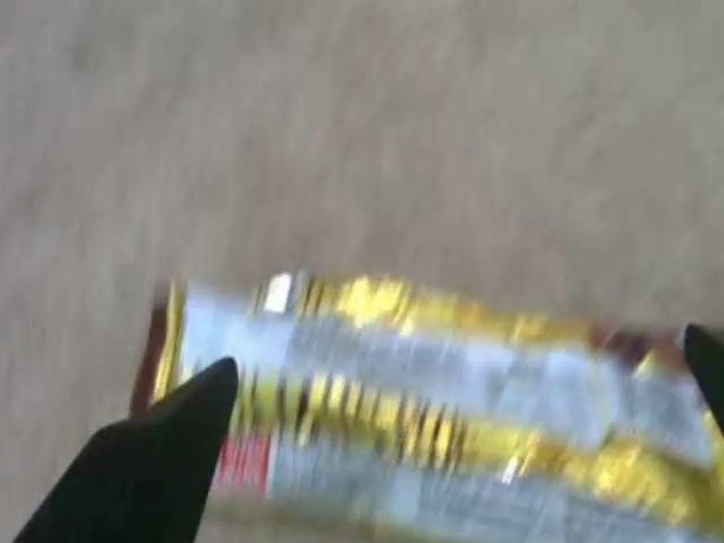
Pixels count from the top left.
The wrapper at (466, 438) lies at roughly 18cm from the camera.
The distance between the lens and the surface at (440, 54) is 27cm.
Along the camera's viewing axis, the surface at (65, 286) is 21cm out.
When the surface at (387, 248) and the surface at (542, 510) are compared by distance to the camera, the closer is the surface at (542, 510).
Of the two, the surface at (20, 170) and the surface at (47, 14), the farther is the surface at (47, 14).
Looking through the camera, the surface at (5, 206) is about 23cm away.
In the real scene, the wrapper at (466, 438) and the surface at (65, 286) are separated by 15cm, point to point.
